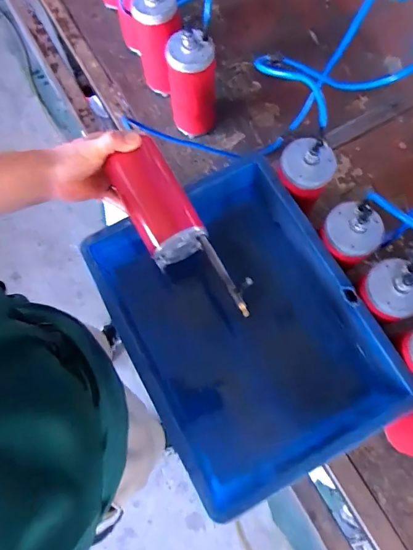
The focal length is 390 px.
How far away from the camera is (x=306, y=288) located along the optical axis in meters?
0.690

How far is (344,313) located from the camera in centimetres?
52.9

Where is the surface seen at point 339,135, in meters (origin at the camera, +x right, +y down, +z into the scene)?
(0.248, -0.262, 0.731)

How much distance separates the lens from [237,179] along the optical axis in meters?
0.575

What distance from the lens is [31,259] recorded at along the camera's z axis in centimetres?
159.5

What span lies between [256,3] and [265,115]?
251 millimetres

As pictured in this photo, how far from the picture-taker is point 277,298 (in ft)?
2.352

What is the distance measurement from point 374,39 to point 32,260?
1388mm

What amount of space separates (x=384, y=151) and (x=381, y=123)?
0.054 m

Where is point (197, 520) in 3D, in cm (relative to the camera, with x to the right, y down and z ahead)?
(-2.8, 76.8, 122.4)

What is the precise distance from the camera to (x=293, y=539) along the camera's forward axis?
1.164m

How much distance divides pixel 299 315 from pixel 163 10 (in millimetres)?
562

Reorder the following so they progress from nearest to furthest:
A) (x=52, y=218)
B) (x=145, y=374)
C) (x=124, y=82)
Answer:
(x=145, y=374)
(x=124, y=82)
(x=52, y=218)

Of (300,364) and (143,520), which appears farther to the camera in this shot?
(143,520)

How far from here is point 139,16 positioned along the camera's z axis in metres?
0.631

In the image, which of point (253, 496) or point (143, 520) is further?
point (143, 520)

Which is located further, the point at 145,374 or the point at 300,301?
the point at 300,301

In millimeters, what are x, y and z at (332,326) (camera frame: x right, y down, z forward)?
(218, 90, 676)

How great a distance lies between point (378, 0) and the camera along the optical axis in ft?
2.389

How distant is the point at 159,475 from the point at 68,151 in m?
1.096

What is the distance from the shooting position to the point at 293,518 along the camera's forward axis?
118.3cm

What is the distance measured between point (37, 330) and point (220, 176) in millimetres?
316

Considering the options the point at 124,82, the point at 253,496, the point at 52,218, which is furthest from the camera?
the point at 52,218
